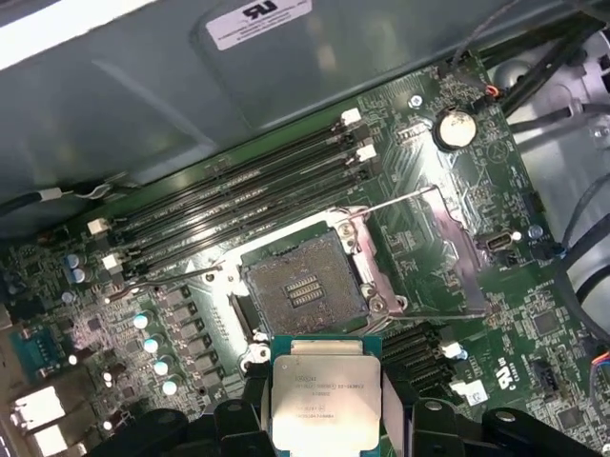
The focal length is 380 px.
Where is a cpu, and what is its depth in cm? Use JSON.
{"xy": [326, 401], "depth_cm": 14.4}
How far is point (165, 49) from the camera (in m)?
0.101
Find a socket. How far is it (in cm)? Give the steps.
Position in the image: (302, 287)
Opposite edges: (259, 310), (352, 271)
Size in pixels = sqrt((352 - 259)**2 + (310 - 271)**2) = 101 px
Physical size ~ 5.7 cm
Distance from the camera = focal length * physical size / size in pixels = 380 * 5.7 / 101 = 21.4 cm
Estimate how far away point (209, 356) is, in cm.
21.5
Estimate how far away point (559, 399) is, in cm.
21.9
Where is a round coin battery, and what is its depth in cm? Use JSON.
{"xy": [455, 127], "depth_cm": 20.9}
